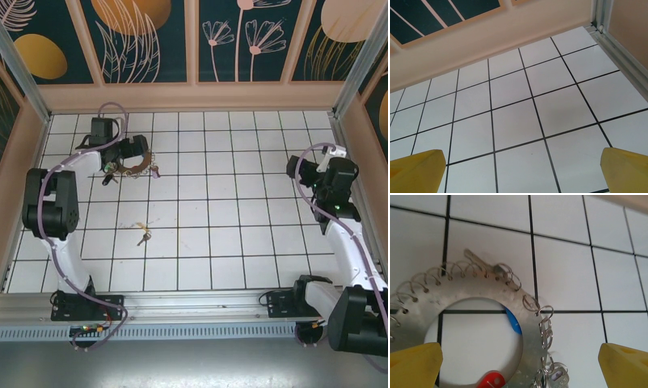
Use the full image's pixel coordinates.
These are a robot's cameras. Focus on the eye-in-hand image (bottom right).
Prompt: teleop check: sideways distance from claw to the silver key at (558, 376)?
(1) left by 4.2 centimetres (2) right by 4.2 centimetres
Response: 2

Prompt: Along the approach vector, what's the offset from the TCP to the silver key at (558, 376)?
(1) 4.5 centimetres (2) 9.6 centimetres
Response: 1

